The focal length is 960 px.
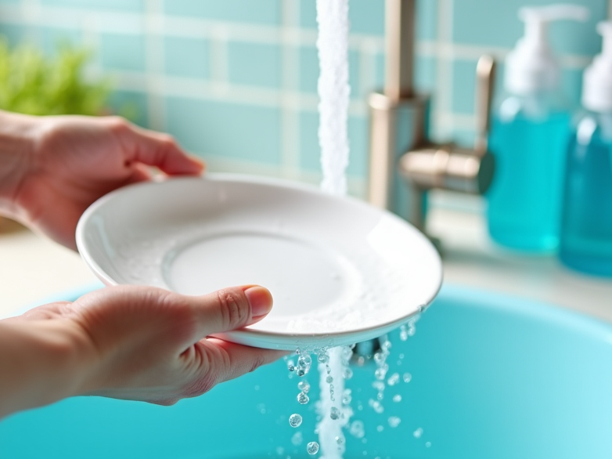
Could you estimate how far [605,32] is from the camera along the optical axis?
0.77 m

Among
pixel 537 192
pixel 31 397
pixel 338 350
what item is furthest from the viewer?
pixel 537 192

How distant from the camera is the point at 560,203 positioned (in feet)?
2.86

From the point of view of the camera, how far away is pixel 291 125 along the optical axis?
1050 mm

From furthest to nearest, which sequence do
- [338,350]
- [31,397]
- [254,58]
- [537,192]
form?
[254,58]
[537,192]
[338,350]
[31,397]

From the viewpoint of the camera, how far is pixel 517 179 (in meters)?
0.88

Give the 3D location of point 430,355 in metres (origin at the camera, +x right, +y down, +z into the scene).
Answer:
(0.10, 0.11, 0.81)

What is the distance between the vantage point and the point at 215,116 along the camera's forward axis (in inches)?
42.9

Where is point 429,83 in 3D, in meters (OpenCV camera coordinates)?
(0.12, -0.15, 0.95)

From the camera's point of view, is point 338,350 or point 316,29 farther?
point 316,29

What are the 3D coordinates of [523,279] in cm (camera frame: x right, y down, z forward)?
(19, 4, 85)

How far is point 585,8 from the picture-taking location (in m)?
0.86

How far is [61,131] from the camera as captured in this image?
0.76 metres

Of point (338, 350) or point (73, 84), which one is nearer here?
point (338, 350)

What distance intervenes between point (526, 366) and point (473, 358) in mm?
46

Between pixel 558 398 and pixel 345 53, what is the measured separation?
0.32 meters

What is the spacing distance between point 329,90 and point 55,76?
41 centimetres

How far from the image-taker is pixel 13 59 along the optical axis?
41.8 inches

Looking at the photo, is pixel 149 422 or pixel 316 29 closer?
pixel 149 422

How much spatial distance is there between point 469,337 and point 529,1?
32 centimetres

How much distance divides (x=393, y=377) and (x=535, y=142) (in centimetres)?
26

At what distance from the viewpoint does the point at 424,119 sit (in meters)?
0.84

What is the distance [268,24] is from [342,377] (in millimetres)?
437
